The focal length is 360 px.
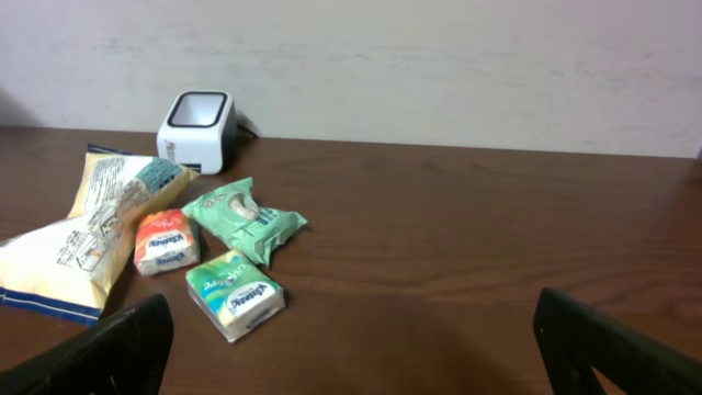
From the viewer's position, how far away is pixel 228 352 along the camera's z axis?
0.870 feet

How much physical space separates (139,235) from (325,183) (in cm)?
22.9

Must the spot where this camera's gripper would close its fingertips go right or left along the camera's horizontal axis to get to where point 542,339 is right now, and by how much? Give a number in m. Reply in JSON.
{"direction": "right", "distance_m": 0.051}

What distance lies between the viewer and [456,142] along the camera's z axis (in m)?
0.61

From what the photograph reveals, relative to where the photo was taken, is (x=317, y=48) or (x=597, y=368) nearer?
(x=597, y=368)

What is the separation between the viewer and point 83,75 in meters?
0.59

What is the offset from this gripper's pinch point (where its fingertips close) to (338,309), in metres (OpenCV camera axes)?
(-0.008, 0.061, 0.206)

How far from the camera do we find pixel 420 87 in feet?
1.85

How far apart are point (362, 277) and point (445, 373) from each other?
4.38 inches

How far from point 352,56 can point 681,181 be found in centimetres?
50.9

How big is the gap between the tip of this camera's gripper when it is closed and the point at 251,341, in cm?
20.8

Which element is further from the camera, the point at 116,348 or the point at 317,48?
the point at 317,48

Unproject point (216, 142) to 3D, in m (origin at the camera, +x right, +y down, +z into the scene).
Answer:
(-0.177, -0.073, 0.479)

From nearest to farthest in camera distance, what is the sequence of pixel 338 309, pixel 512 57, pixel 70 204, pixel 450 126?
pixel 338 309, pixel 70 204, pixel 512 57, pixel 450 126

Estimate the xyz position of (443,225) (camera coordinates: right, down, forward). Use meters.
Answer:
(0.109, 0.033, 0.404)

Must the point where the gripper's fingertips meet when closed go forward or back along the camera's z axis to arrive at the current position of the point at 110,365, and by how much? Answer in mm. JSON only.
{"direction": "back", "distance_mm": 26}

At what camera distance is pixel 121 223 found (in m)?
0.33

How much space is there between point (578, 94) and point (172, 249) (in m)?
0.60

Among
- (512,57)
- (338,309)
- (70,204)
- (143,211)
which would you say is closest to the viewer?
(338,309)

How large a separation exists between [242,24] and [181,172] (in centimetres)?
26.3

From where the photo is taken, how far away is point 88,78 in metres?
0.59

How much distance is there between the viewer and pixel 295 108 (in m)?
0.59

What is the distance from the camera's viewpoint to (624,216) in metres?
0.42

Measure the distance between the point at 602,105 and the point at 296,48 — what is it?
490mm

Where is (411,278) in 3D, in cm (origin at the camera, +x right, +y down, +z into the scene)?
(6.0, 7.7, 33.4)

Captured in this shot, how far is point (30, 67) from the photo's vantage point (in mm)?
593

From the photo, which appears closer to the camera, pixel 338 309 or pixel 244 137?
pixel 338 309
